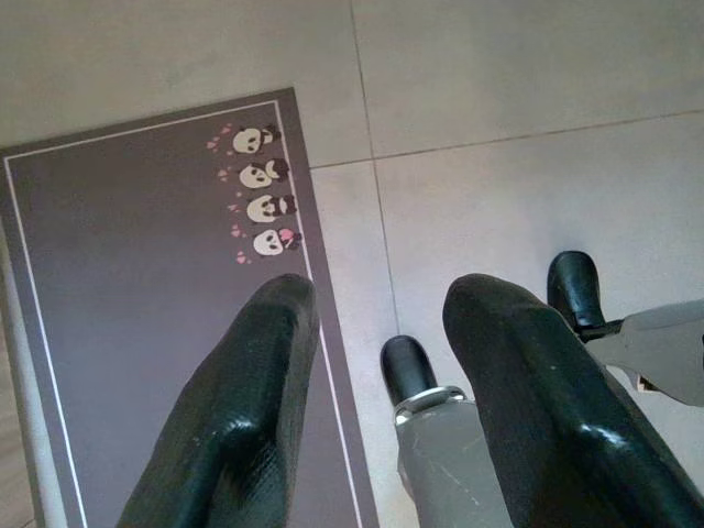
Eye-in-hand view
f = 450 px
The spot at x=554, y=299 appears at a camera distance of 64.2 centimeters.
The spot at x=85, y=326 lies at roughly 67.2 centimeters from the camera.
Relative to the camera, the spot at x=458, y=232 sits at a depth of 66.2 centimeters.
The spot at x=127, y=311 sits 66.9 centimeters from the camera.
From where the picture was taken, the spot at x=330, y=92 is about 65.5 centimeters away.
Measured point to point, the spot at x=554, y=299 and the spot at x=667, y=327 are 23.5 centimeters apart.
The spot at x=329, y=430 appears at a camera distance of 67.1 centimeters.
